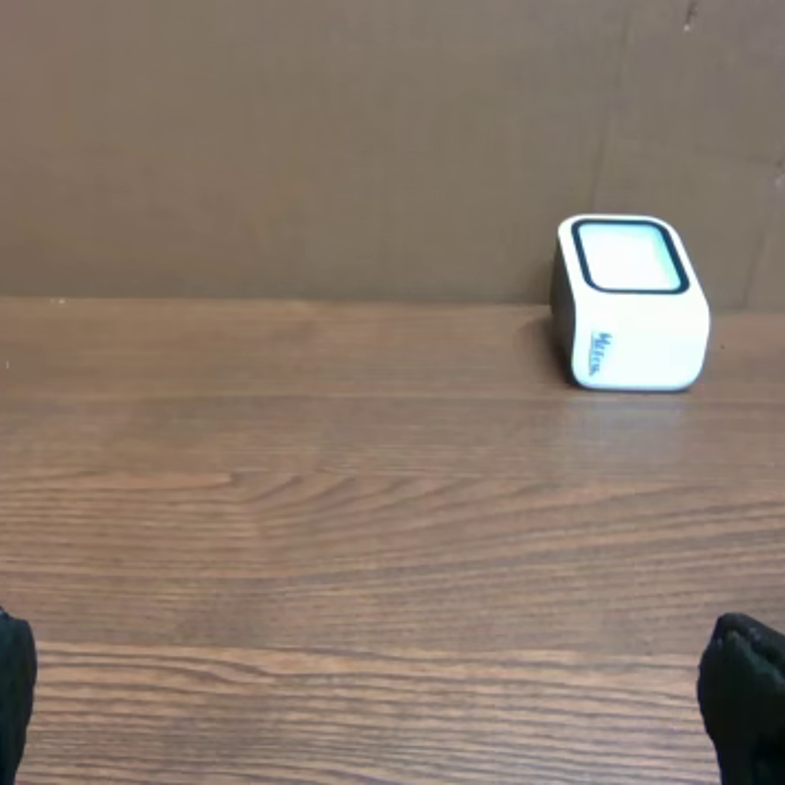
**Quick sanity check: is the white barcode scanner at pixel <629, 306> closer than 600 mm to the end effector tips?**
yes

